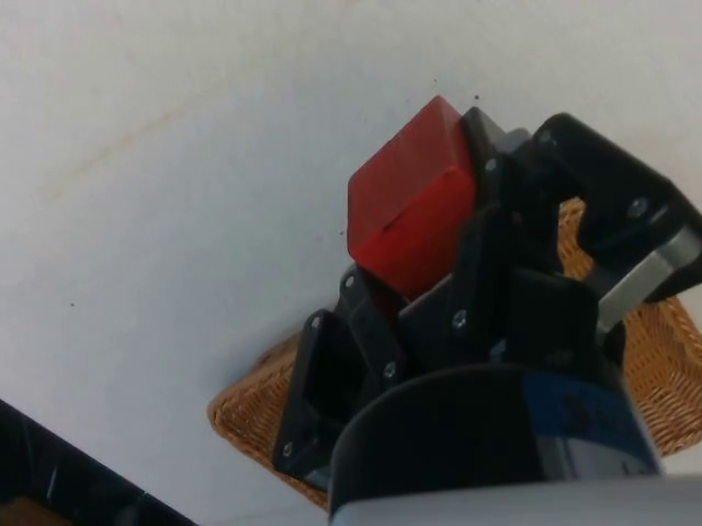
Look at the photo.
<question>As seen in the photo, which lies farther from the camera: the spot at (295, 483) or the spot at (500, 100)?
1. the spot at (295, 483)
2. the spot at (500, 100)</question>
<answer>1.</answer>
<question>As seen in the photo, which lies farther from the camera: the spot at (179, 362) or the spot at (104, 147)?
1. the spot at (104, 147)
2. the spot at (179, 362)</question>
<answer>2.</answer>
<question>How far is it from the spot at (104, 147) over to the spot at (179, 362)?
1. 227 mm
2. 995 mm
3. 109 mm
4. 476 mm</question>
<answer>1.</answer>
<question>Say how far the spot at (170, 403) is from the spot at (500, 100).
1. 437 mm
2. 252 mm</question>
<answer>1.</answer>
